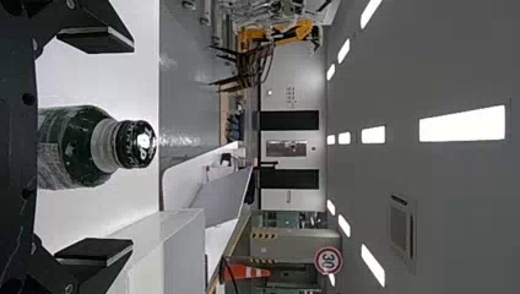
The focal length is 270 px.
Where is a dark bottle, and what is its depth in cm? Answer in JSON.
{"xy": [91, 145], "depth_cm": 18.5}
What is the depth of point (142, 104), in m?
0.434
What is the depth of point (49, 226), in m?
0.263
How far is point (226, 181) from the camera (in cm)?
98.3
